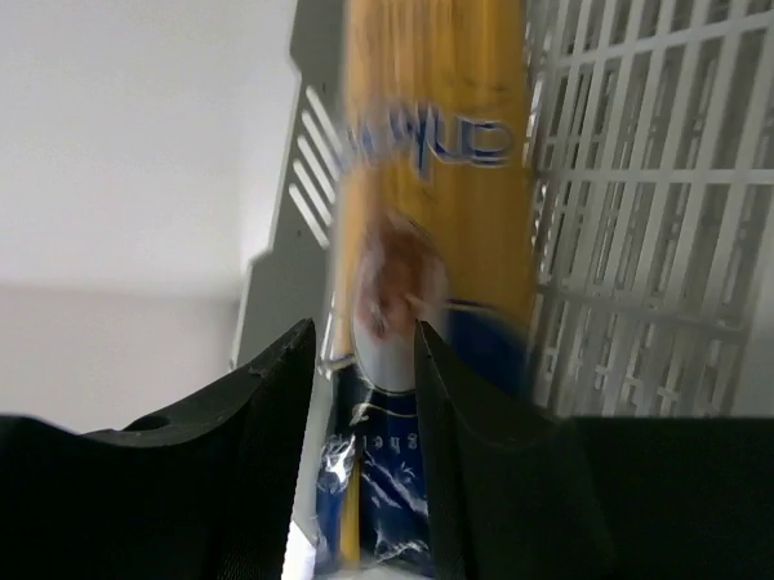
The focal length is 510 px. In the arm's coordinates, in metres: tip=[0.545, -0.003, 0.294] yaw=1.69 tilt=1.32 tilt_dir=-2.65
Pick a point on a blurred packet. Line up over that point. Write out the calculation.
Blurred packet: pixel (436, 90)
Where the gripper would land: (496, 343)
Gap right in the picture ≈ 0.005 m, after correcting for the viewing angle (in raw pixels, the point is left of the landing spot)
Gap up in the picture ≈ 0.087 m
Picture right, in the arm's axes = (cos(yaw), sin(yaw)) = (cos(1.69), sin(1.69)) = (-0.119, 0.993)
Picture up, in the arm's axes = (-sin(yaw), cos(yaw)) = (-0.993, -0.119)
Move = gap right * picture right + gap up * picture up = 0.005 * (-0.119, 0.993) + 0.087 * (-0.993, -0.119) = (-0.087, -0.005) m
Goal = tip + move = (0.545, -0.003) + (-0.087, -0.005) = (0.458, -0.008) m
Length of the move = sqrt((-0.087)^2 + (-0.005)^2) = 0.087 m
Lined up before moving (within 0.02 m)? 0.087 >= 0.02, so no
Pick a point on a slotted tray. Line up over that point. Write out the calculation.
Slotted tray: pixel (643, 156)
Where the gripper would land: (496, 343)
Gap right in the picture ≈ 0.058 m
Gap up in the picture ≈ 0.049 m
Picture right, in the arm's axes = (cos(yaw), sin(yaw)) = (cos(1.69), sin(1.69)) = (-0.119, 0.993)
Picture up, in the arm's axes = (-sin(yaw), cos(yaw)) = (-0.993, -0.119)
Move = gap right * picture right + gap up * picture up = 0.058 * (-0.119, 0.993) + 0.049 * (-0.993, -0.119) = (-0.056, 0.052) m
Goal = tip + move = (0.545, -0.003) + (-0.056, 0.052) = (0.489, 0.049) m
Length of the move = sqrt((-0.056)^2 + 0.052^2) = 0.076 m
Lined up before moving (within 0.02 m)? 0.076 >= 0.02, so no
